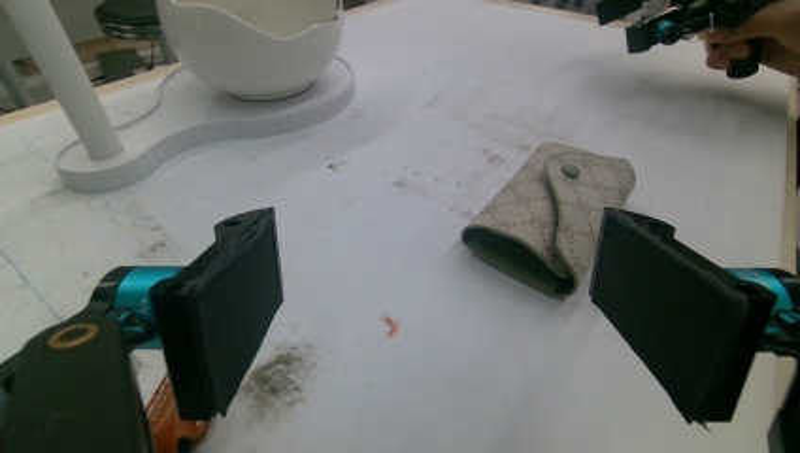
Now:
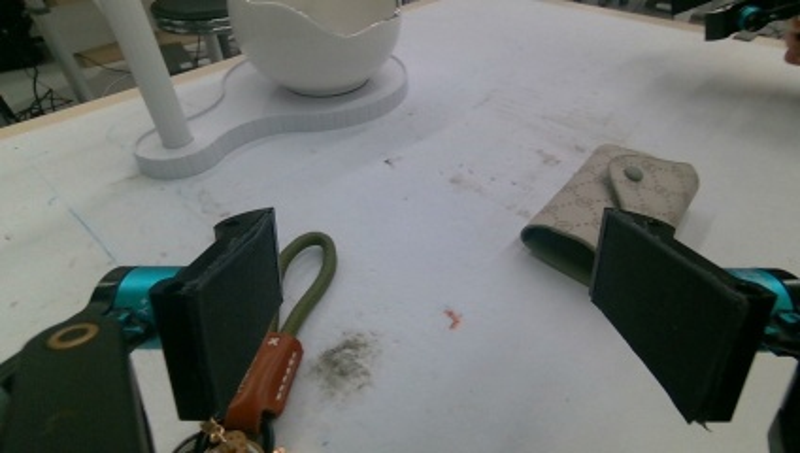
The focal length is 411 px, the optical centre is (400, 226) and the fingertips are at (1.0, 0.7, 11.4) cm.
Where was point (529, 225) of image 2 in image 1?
[468, 226]
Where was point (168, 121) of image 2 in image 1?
[93, 131]
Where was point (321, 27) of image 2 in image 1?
[257, 29]
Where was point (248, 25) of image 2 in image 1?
[179, 29]
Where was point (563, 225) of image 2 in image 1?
[500, 225]
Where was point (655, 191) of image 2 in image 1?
[592, 187]
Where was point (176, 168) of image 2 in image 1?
[103, 181]
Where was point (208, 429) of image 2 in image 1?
out of view
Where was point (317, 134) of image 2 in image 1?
[260, 140]
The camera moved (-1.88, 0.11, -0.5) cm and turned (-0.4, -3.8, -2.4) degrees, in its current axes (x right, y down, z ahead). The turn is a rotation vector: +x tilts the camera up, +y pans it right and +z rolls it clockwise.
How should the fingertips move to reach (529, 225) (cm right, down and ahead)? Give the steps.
In image 1: (468, 226)
Lens distortion: small
Corrected for the turn = (468, 226) rotated by (0.4, 3.8, 2.4) degrees = (496, 227)
Disparity in x = 496 - 529 = -33 px
Pixels from centre = 496 - 400 = 96 px
Depth = (focal length * move right - pixels from centre * move ahead) / disparity = (411 * (-1.88) - 96 * (-0.5)) / (-33) = (-772.68 - (-48)) / (-33) = -724.68 / (-33) = 22.0 cm
Right of the camera = (x - centre x) * depth / focal length = (529 - 400) * 22.0 / 411 = 6.9 cm
Down from the camera = (y - centre y) * depth / focal length = (225 - 226) * 22.0 / 411 = -0.1 cm
From the fingertips = (right, down, depth) - fingertips = (6.9, -0.1, 22.0) - (1.0, 0.7, 11.4) = (5.9, -0.8, 10.6) cm
Between the fingers? no
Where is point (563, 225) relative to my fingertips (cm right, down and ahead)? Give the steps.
In image 1: (500, 225)
Lens distortion: small
Corrected for the turn = (500, 225) rotated by (0.4, 3.8, 2.4) degrees = (529, 227)
Disparity in x = 529 - 563 = -34 px
Pixels from centre = 529 - 400 = 129 px
Depth = (focal length * move right - pixels from centre * move ahead) / disparity = (411 * (-1.88) - 129 * (-0.5)) / (-34) = (-772.68 - (-64.5)) / (-34) = -708.18 / (-34) = 20.8 cm
Right of the camera = (x - centre x) * depth / focal length = (563 - 400) * 20.8 / 411 = 8.2 cm
Down from the camera = (y - centre y) * depth / focal length = (225 - 226) * 20.8 / 411 = -0.1 cm
From the fingertips = (right, down, depth) - fingertips = (8.2, -0.1, 20.8) - (1.0, 0.7, 11.4) = (7.2, -0.8, 9.4) cm
Between the fingers? no
